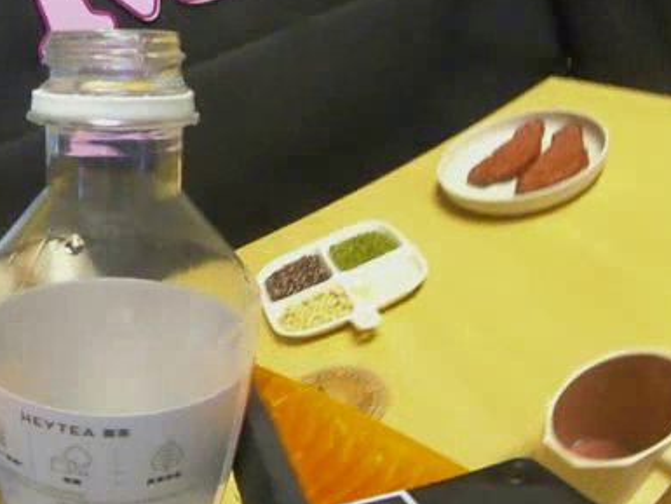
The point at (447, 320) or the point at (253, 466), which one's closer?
point at (253, 466)
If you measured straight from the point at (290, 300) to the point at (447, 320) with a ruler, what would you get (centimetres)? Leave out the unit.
16.3
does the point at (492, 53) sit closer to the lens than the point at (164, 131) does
no
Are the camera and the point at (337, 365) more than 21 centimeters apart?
yes
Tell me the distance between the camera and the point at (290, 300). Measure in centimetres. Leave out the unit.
57.8
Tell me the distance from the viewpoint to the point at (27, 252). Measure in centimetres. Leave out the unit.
9.5
